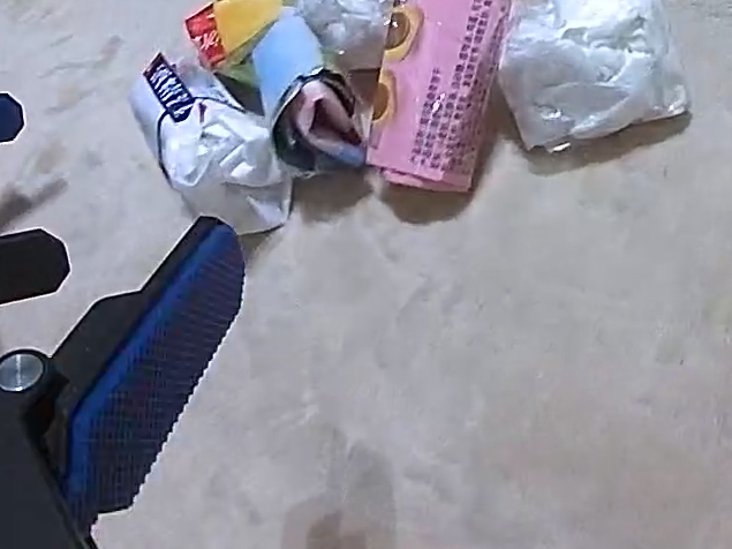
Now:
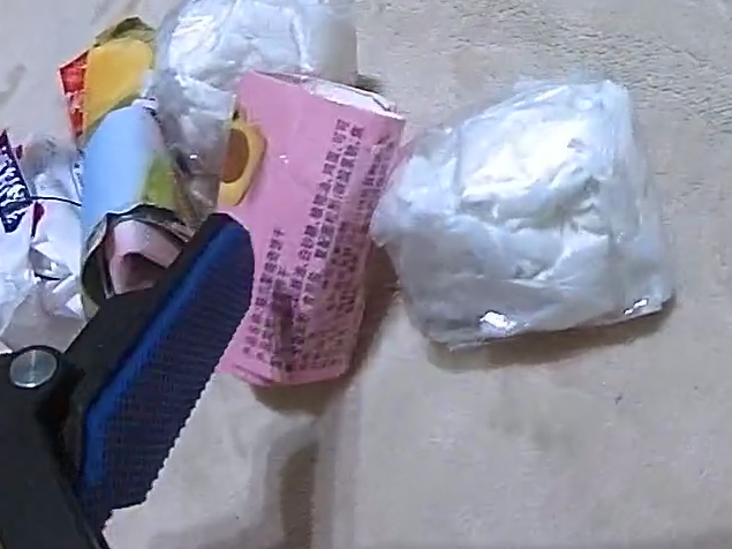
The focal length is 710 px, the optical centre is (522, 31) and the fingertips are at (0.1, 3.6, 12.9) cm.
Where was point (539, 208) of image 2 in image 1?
[611, 33]
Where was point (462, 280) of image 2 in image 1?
[563, 89]
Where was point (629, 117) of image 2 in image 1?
out of view
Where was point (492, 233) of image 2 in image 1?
[584, 51]
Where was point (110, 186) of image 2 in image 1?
[286, 67]
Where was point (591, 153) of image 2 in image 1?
[638, 1]
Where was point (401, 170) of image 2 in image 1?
[513, 30]
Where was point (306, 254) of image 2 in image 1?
[456, 84]
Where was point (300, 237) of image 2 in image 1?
[452, 72]
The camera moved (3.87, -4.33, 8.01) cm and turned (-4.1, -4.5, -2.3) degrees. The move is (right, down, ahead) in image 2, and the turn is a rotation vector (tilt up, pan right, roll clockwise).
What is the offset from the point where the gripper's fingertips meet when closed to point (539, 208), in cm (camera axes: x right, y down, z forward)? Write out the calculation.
In image 1: (611, 33)
Lens distortion: small
With the camera's turn undone = (611, 33) rotated by (4.1, 4.5, 2.3) degrees = (669, -13)
Parallax in y = -13 - 208 = -221 px
Pixels from centre = -13 - 31 = -44 px
Depth = (focal length * move down - pixels from centre * move ahead) / parallax = (710 * (-4.33) - (-44) * 8.01) / (-221) = (-3074.3 - (-352.44)) / (-221) = -2721.86 / (-221) = 12.3 cm
Right of the camera = (x - centre x) * depth / focal length = (539 - 522) * 12.3 / 710 = 0.3 cm
Down from the camera = (y - centre y) * depth / focal length = (208 - 31) * 12.3 / 710 = 3.1 cm
From the fingertips = (right, down, depth) - fingertips = (0.3, 3.1, 12.3) - (0.1, 3.6, 12.9) = (0.2, -0.5, -0.6) cm
Would the fingertips close on that exact spot? yes
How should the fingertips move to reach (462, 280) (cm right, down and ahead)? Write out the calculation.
In image 1: (563, 89)
Lens distortion: small
With the camera's turn undone = (563, 89) rotated by (4.1, 4.5, 2.3) degrees = (618, 41)
Parallax in y = 41 - 280 = -239 px
Pixels from centre = 41 - 31 = 10 px
Depth = (focal length * move down - pixels from centre * move ahead) / parallax = (710 * (-4.33) - 10 * 8.01) / (-239) = (-3074.3 - 80.1) / (-239) = -3154.4 / (-239) = 13.2 cm
Right of the camera ~ -1.2 cm
Down from the camera ~ 4.9 cm
From the fingertips = (right, down, depth) - fingertips = (-1.2, 4.9, 13.2) - (0.1, 3.6, 12.9) = (-1.3, 1.3, 0.3) cm
Would the fingertips close on that exact spot? maybe
